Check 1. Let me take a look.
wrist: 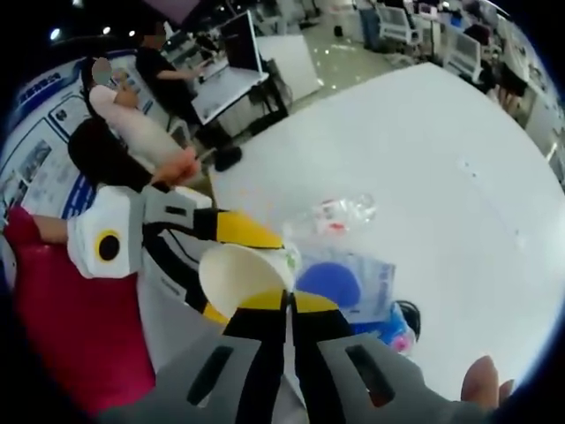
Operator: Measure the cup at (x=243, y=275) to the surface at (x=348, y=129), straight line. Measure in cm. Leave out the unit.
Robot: 46.9
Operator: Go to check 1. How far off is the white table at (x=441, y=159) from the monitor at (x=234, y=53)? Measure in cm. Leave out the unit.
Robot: 77.8
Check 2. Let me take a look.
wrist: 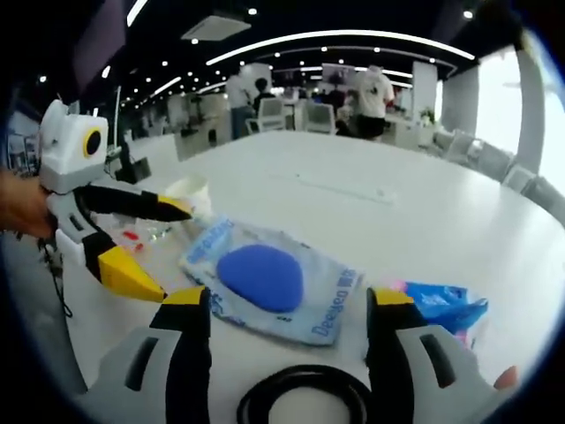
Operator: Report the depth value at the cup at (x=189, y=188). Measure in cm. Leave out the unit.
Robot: 26.9
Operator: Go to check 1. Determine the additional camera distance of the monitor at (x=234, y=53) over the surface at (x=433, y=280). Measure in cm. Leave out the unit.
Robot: 28.4
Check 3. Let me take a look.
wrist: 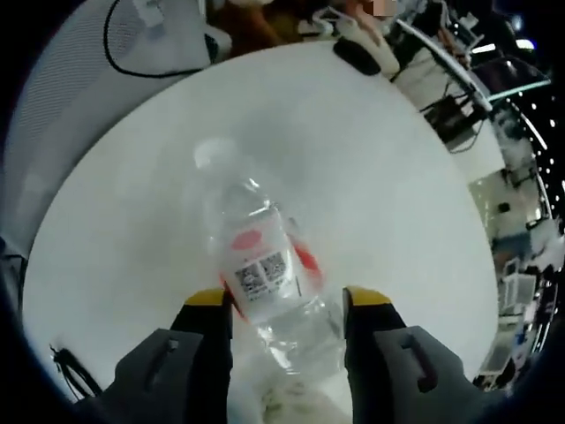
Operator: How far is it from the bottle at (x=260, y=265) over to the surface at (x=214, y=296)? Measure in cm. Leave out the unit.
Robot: 3.6
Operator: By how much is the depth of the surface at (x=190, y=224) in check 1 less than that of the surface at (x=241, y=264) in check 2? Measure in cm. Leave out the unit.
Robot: 8.3
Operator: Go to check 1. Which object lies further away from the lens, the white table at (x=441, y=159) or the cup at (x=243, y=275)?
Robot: white table
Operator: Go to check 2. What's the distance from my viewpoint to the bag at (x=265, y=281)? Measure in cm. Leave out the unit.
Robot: 19.1
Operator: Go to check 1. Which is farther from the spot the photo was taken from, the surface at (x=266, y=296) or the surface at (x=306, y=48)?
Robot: surface at (x=306, y=48)
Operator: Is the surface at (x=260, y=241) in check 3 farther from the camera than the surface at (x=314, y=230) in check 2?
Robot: No.
